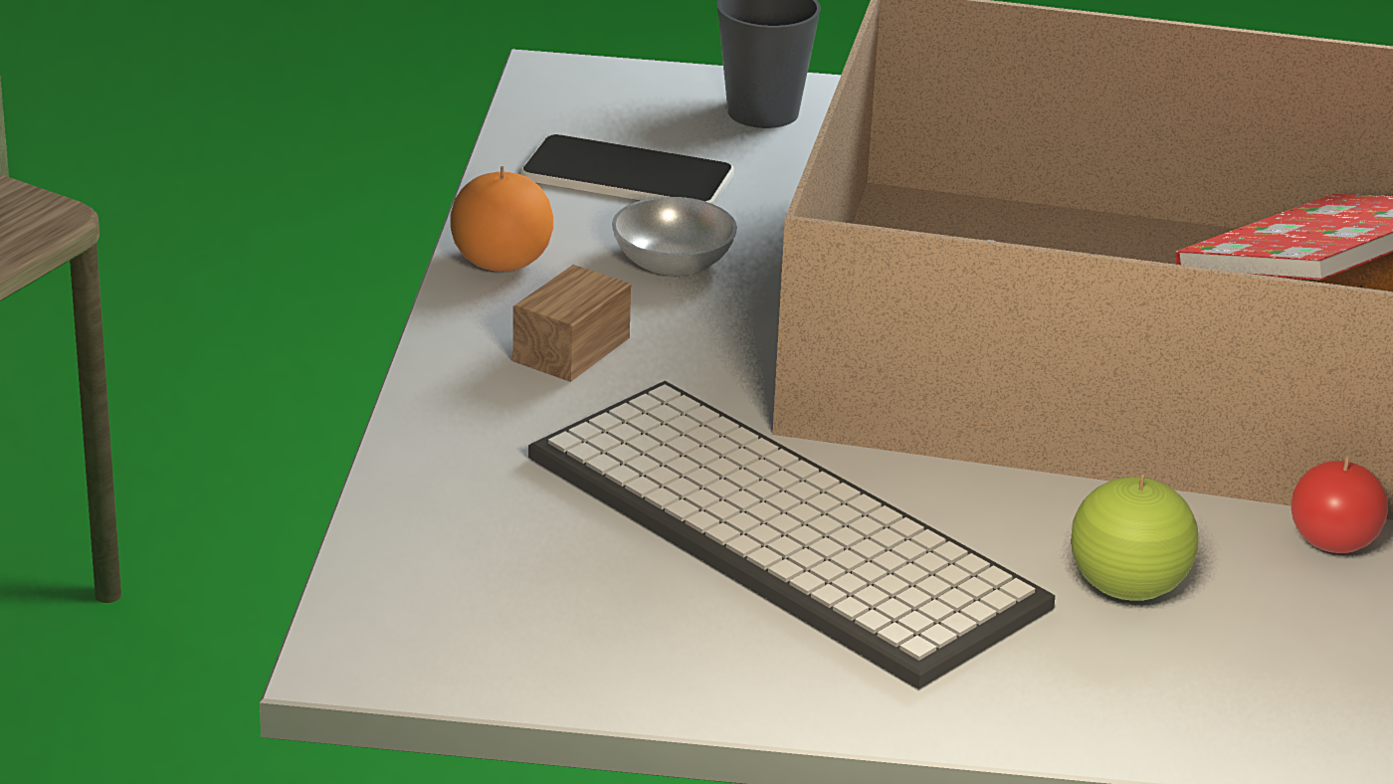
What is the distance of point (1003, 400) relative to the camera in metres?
2.127

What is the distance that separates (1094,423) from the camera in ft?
6.962

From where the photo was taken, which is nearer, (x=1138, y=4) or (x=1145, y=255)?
(x=1145, y=255)

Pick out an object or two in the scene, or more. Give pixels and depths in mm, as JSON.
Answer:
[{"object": "book", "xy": [1302, 240], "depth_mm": 2228}, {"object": "phone", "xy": [625, 170], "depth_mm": 2501}]

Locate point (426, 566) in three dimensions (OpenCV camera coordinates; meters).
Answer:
(-0.175, 0.113, 2.023)

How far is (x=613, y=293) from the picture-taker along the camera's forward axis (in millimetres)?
2248

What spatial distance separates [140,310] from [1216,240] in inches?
76.65

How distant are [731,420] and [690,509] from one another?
12.3cm

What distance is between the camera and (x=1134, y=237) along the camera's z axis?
2446mm

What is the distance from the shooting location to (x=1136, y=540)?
1973 millimetres

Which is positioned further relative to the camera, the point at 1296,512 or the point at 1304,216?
the point at 1304,216

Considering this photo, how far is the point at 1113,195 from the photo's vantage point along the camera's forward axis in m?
2.472

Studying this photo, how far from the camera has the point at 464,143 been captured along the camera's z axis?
432.9 centimetres

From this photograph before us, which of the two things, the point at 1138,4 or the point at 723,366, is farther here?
the point at 1138,4

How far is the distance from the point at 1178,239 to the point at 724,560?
1.974 ft

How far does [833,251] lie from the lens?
6.878ft

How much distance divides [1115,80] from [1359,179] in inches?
8.03

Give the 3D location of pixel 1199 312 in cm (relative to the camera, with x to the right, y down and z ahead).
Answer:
(33.2, -5.2, 206.4)
